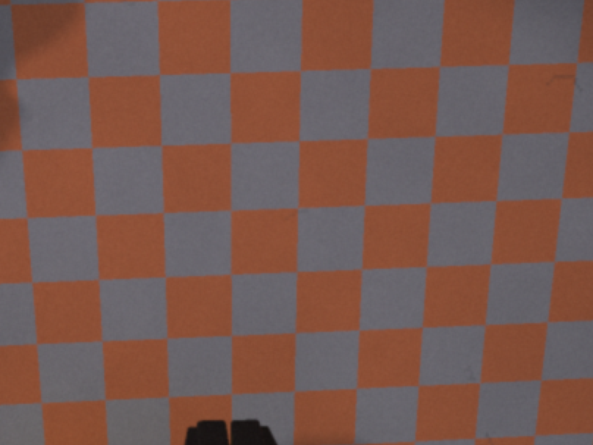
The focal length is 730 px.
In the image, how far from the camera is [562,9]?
139mm

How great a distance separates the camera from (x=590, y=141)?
146mm

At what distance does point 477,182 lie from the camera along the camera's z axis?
0.144 m

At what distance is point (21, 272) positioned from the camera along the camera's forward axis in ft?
0.425

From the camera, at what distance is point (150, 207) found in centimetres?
13.2

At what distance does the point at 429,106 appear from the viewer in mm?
138

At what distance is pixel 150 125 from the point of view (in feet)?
0.420
